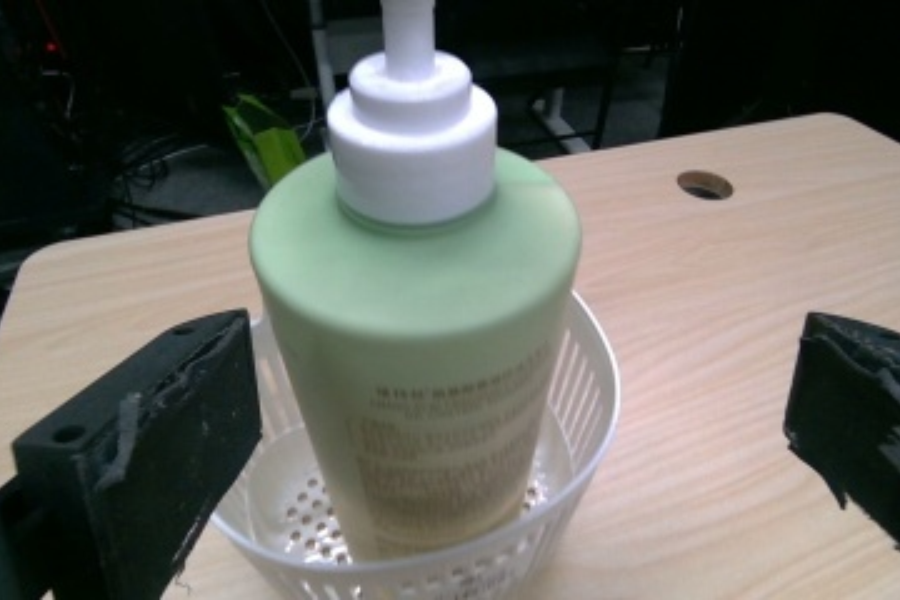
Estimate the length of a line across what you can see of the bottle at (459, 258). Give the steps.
Real size ~ 7.1 cm
Opposite edges: (270, 322), (576, 220)
Apparent size = sqrt((576 - 270)**2 + (322 - 220)**2) = 323 px
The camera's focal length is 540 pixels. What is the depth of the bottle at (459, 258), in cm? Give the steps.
Distance from the camera = focal length * real size / apparent size = 540 * 7.1 / 323 = 11.9 cm
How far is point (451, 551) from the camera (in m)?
0.159
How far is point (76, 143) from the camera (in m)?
1.399
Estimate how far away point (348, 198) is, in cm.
11.8
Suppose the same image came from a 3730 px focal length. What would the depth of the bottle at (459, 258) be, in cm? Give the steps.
Distance from the camera = focal length * real size / apparent size = 3730 * 7.1 / 323 = 82.0 cm
